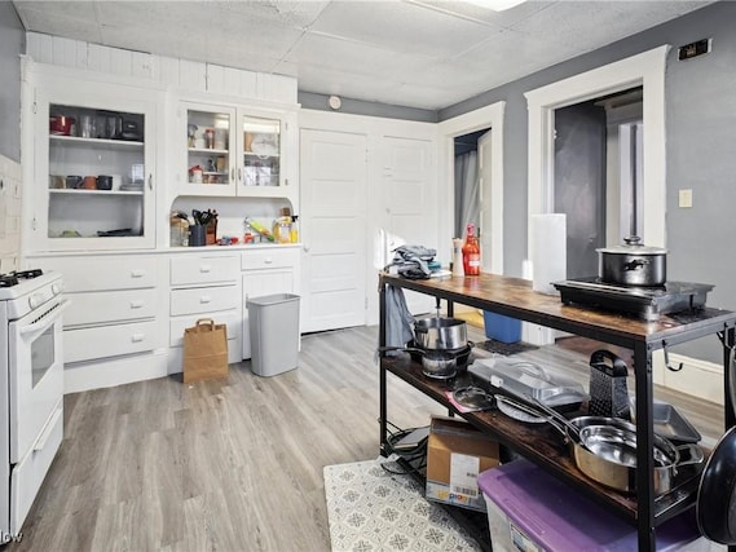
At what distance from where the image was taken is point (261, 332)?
3.28 metres

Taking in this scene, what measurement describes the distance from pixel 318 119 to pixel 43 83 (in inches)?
89.7

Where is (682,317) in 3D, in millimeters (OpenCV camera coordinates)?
(804, 106, 1115)

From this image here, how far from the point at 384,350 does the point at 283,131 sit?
2.48 m

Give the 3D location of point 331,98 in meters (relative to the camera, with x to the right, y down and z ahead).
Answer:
(-0.37, -1.82, 4.44)

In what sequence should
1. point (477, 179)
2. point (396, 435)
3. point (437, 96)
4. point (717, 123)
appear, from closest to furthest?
point (396, 435) → point (717, 123) → point (437, 96) → point (477, 179)

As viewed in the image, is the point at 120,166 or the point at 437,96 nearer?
the point at 120,166

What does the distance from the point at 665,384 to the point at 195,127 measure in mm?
4010

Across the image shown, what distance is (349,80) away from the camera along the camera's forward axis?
4.05 metres

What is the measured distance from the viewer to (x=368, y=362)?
3.60 m

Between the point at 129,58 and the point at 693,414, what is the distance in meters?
4.45

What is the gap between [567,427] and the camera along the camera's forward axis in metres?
1.23

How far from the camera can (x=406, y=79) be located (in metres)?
4.06

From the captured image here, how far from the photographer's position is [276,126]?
375 cm

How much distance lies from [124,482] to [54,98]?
8.42 ft

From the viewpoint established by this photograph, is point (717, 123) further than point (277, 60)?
No

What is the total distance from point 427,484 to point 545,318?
0.86 metres

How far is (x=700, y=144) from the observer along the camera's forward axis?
279cm

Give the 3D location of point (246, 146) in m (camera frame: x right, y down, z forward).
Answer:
(-1.03, -1.10, 3.66)

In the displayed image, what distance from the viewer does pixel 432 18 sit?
285 cm

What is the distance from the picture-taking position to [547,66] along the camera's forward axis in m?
3.74

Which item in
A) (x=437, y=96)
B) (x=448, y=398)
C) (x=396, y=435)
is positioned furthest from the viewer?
(x=437, y=96)

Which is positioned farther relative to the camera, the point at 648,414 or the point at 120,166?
the point at 120,166
